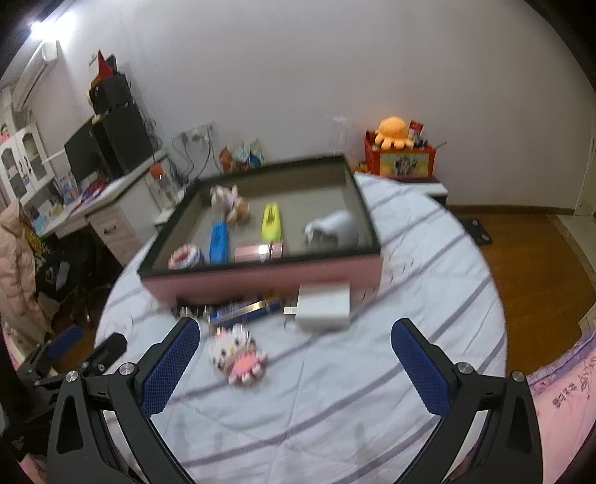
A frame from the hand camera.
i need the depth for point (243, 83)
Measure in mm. roughly 903 millimeters
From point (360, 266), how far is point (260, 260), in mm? roughly 94 millimeters
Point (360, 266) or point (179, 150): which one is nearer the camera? point (360, 266)
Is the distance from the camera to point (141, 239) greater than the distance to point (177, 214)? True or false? true
